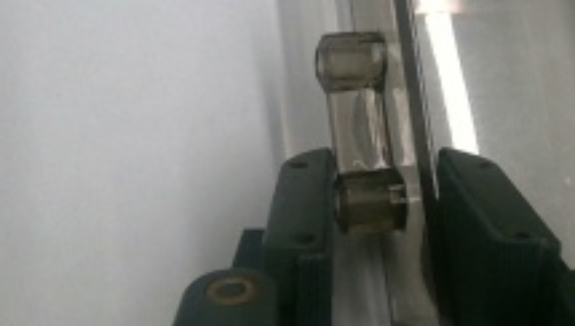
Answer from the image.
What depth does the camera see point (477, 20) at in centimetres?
13.0 centimetres from the camera.

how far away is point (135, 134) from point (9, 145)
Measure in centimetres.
I'd say 2.2 centimetres.

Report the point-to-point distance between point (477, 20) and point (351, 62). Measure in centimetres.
Straight line: 5.3 centimetres.

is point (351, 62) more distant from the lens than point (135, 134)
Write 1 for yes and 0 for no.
0

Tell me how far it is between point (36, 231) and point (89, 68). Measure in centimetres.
Just about 3.2 centimetres.

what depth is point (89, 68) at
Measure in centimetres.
Close to 11.5 centimetres.

